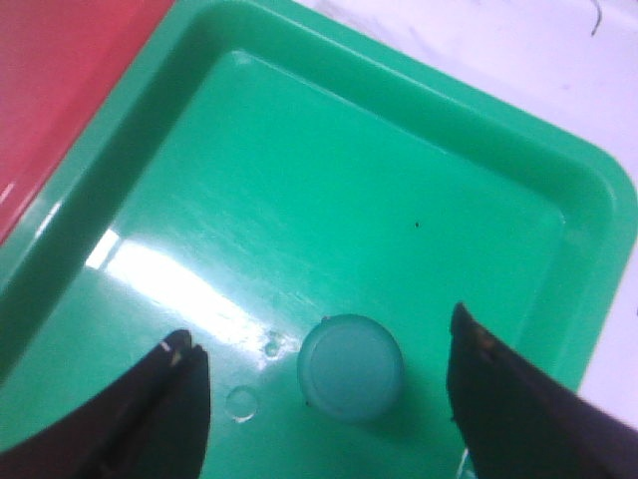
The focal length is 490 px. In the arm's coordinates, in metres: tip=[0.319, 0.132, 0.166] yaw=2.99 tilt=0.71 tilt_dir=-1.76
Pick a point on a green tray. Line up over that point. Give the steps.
Green tray: at (275, 175)
Going straight down, the gripper lands at: (323, 378)
Error right in the image ≈ -0.023 m
Error up in the image ≈ 0.114 m
Image right, in the arm's axes = (cos(yaw), sin(yaw)) = (cos(2.99), sin(2.99)) = (-0.989, 0.151)
Image up, in the arm's axes = (-sin(yaw), cos(yaw)) = (-0.151, -0.989)
Move = error right × image right + error up × image up = -0.023 × (-0.989, 0.151) + 0.114 × (-0.151, -0.989) = (0.006, -0.116) m
New position = tip + move = (0.319, 0.132) + (0.006, -0.116) = (0.325, 0.016) m
Distance to move = √(0.006² + (-0.116)²) = 0.116 m
Lined up before moving (within 0.02 m)? 0.116 ≥ 0.02, so no
